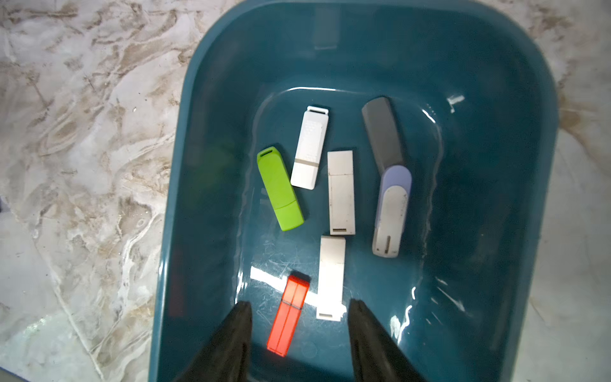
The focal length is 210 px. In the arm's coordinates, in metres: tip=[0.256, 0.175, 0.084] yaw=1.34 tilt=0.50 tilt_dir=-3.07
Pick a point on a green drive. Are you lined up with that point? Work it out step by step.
Green drive: pixel (280, 188)
Where the gripper would land: (316, 265)
Gap right in the image ~ -0.026 m
Gap up in the image ~ 0.053 m
Image right, in the arm's axes = (cos(yaw), sin(yaw)) = (cos(1.34), sin(1.34)) = (0.229, 0.973)
Image up, in the arm's axes = (-sin(yaw), cos(yaw)) = (-0.973, 0.229)
Move = gap right * image right + gap up * image up = -0.026 * (0.229, 0.973) + 0.053 * (-0.973, 0.229) = (-0.058, -0.013) m
Target = tip + move = (0.256, 0.175) + (-0.058, -0.013) = (0.198, 0.162) m
Distance to move = sqrt((-0.058)**2 + (-0.013)**2) = 0.059 m
Lined up (within 0.02 m)? 0.059 >= 0.02, so no
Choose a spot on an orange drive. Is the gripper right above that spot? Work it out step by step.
Orange drive: pixel (287, 317)
Where the gripper would land: (316, 265)
Gap right in the image ~ -0.022 m
Gap up in the image ~ -0.038 m
Image right, in the arm's axes = (cos(yaw), sin(yaw)) = (cos(1.34), sin(1.34)) = (0.229, 0.973)
Image up, in the arm's axes = (-sin(yaw), cos(yaw)) = (-0.973, 0.229)
Move = gap right * image right + gap up * image up = -0.022 * (0.229, 0.973) + (-0.038) * (-0.973, 0.229) = (0.032, -0.030) m
Target = tip + move = (0.256, 0.175) + (0.032, -0.030) = (0.288, 0.145) m
Distance to move = sqrt(0.032**2 + (-0.030)**2) = 0.044 m
Lined up (within 0.02 m)? 0.044 >= 0.02, so no
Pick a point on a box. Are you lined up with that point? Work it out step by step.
Box: pixel (496, 166)
Where the gripper would land: (316, 265)
Gap right in the image ~ 0.092 m
Gap up in the image ~ 0.063 m
Image right, in the arm's axes = (cos(yaw), sin(yaw)) = (cos(1.34), sin(1.34)) = (0.229, 0.973)
Image up, in the arm's axes = (-sin(yaw), cos(yaw)) = (-0.973, 0.229)
Move = gap right * image right + gap up * image up = 0.092 * (0.229, 0.973) + 0.063 * (-0.973, 0.229) = (-0.040, 0.104) m
Target = tip + move = (0.256, 0.175) + (-0.040, 0.104) = (0.216, 0.279) m
Distance to move = sqrt((-0.040)**2 + 0.104**2) = 0.111 m
Lined up (within 0.02 m)? 0.111 >= 0.02, so no
